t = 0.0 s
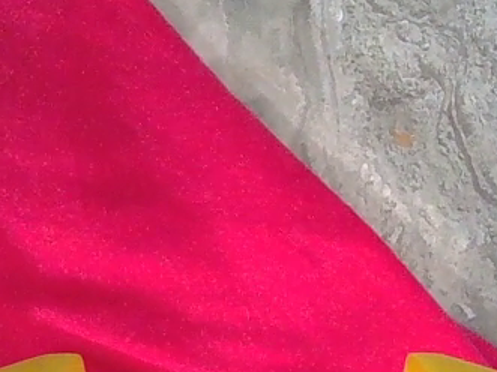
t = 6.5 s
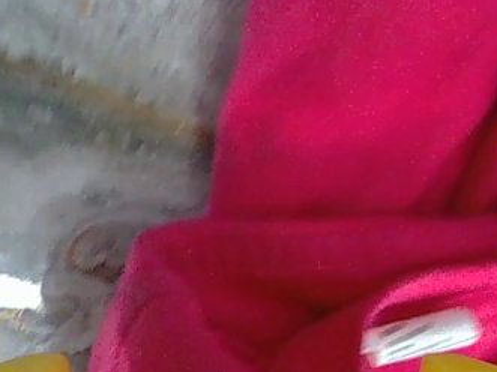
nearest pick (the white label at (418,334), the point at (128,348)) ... the point at (128,348)
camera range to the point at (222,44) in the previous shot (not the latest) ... 153 mm
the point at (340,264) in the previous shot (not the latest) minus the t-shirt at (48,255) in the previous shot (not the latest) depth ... 25 mm
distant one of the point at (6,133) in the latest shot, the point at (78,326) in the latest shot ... the point at (78,326) in the latest shot
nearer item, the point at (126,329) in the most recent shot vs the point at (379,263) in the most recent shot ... the point at (126,329) in the most recent shot
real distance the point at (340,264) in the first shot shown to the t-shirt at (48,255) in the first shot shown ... 80 mm
